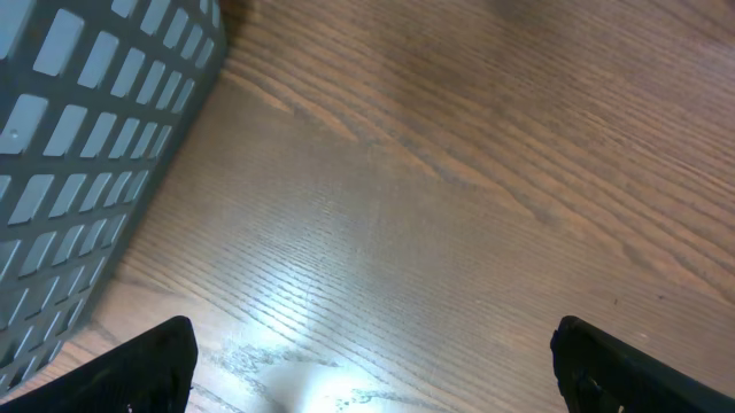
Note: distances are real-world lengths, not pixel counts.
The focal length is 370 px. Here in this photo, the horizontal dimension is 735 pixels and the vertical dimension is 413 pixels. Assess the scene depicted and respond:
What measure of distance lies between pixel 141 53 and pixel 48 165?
0.236 feet

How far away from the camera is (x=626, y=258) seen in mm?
313

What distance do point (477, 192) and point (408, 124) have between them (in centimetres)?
8.1

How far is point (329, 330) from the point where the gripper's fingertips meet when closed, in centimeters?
24.0

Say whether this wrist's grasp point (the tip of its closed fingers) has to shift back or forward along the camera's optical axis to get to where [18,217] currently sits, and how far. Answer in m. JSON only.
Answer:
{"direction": "forward", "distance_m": 0.077}

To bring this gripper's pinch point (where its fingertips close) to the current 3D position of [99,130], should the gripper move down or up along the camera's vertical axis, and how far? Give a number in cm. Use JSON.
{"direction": "up", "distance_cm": 7.4}

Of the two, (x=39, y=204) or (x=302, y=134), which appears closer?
(x=39, y=204)

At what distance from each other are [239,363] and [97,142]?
0.216 m

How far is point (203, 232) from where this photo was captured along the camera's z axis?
1.049 feet

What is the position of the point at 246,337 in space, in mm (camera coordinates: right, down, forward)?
(-108, 114, 324)

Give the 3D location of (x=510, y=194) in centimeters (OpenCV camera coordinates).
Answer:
(11.8, -1.1, 31.2)

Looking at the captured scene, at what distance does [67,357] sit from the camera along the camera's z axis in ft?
1.076

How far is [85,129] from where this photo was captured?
0.600 ft

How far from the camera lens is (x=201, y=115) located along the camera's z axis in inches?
12.39

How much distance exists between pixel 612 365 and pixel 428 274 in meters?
0.249

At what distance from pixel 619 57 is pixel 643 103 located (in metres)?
0.043

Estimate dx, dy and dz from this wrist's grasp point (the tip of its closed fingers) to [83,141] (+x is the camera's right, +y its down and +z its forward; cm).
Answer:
(-14.4, -6.7, 9.1)

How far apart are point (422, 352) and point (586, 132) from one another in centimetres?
23.2

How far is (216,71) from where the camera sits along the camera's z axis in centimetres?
30.2

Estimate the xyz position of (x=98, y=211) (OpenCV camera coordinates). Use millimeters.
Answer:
(-173, 3, 235)

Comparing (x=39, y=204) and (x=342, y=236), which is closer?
(x=39, y=204)

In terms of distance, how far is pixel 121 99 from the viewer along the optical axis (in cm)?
19.7

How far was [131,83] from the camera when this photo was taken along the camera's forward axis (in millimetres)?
198

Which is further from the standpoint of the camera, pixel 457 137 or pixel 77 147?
pixel 457 137

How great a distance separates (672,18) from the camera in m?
0.302
